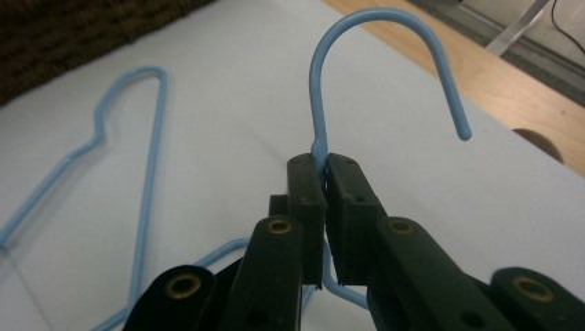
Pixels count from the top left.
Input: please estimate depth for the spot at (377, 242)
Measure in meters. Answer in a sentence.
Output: From the lens, the spot at (377, 242) is about 0.069 m away.
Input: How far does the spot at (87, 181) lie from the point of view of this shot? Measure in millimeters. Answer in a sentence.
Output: The spot at (87, 181) is at a depth of 185 mm.
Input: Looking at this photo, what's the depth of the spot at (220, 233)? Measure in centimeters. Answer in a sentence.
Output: The spot at (220, 233) is at a depth of 17.7 cm.
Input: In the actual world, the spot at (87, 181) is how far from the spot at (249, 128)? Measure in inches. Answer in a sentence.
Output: Taking depth into account, the spot at (87, 181) and the spot at (249, 128) are 4.2 in apart.
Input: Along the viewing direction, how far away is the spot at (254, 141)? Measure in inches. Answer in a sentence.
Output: The distance from the camera to the spot at (254, 141) is 8.2 in.
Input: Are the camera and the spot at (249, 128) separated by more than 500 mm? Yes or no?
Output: No.
